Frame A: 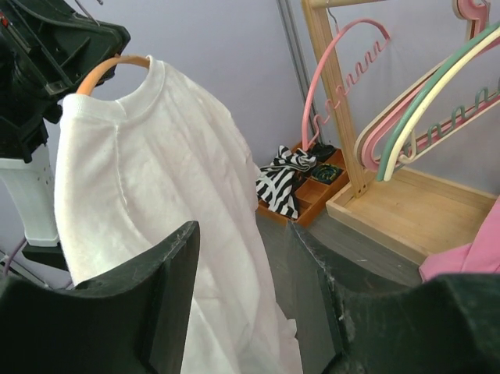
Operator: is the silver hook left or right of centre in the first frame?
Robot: left
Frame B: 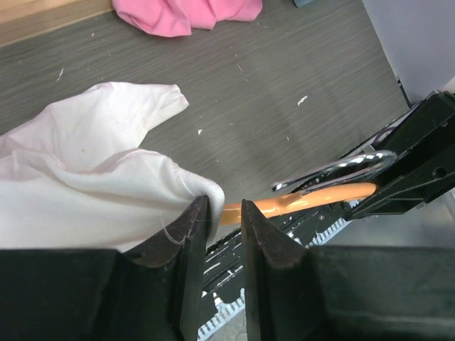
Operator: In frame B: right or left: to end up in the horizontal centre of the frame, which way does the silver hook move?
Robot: left
